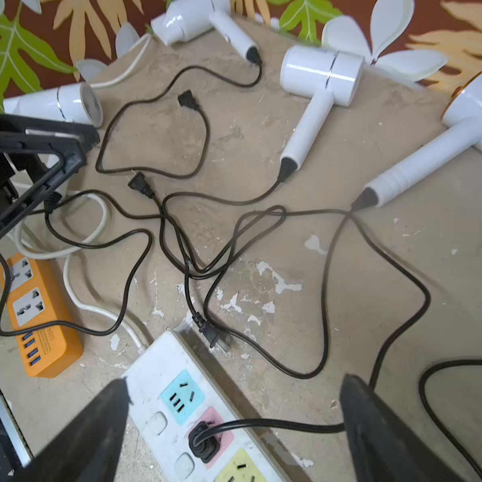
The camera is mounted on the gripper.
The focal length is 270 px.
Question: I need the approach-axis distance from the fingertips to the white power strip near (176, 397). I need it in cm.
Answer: The white power strip near (176, 397) is 11.2 cm ahead.

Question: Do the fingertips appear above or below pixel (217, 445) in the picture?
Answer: In the picture, the fingertips are above pixel (217, 445).

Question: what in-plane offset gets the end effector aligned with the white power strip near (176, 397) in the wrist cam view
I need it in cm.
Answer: Move 5.7 cm to the left and 16.2 cm down.

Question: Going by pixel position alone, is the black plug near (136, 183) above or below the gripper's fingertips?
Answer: In the photo, the black plug near (136, 183) is above the gripper's fingertips.

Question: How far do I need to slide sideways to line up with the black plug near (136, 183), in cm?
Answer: Probably 14.9 cm to the left.

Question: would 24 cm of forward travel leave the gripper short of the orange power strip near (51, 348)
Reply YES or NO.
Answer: NO

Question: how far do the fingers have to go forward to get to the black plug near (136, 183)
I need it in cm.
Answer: Something like 34.0 cm.

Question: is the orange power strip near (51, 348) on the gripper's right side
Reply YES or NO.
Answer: NO

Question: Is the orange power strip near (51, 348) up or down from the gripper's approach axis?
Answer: In the gripper's frame, pointing straight at the orange power strip near (51, 348) requires the gripper to move down.

